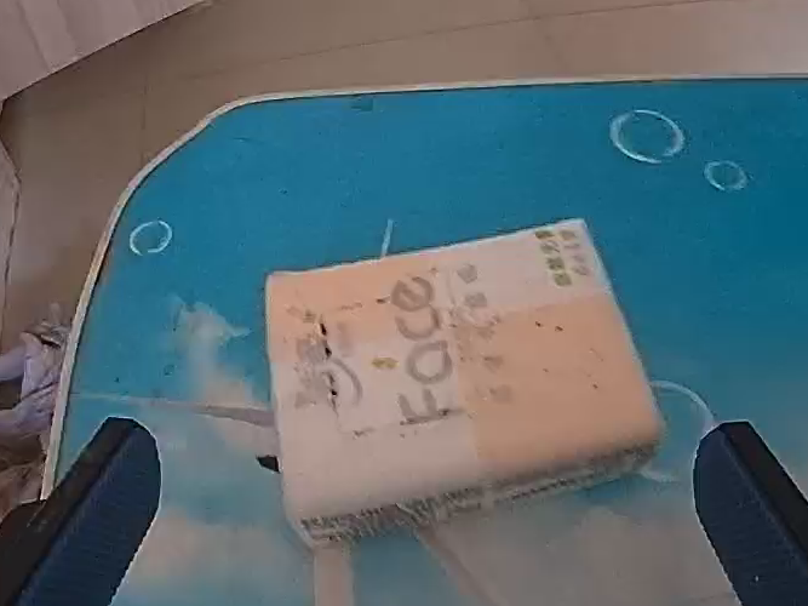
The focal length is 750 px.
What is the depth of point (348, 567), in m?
0.120
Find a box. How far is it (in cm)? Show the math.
Location: (463, 377)
Opposite edges: (278, 412), (634, 348)
Apparent size = √((634 − 278)² + (412 − 348)²) = 362 px
Physical size ≈ 6.0 cm
Distance from the camera = focal length × physical size / apparent size = 750 × 6.0 / 362 = 12.4 cm
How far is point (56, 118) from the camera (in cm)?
99.3
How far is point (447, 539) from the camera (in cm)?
12.3
